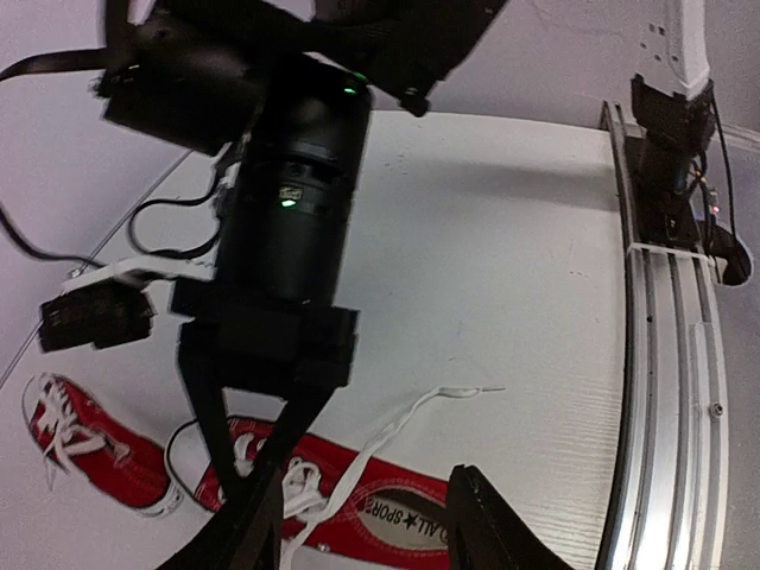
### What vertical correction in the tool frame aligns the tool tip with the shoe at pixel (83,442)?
Down: 15.4 cm

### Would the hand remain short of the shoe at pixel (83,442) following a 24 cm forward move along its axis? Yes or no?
No

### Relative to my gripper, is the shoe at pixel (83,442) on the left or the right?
Left

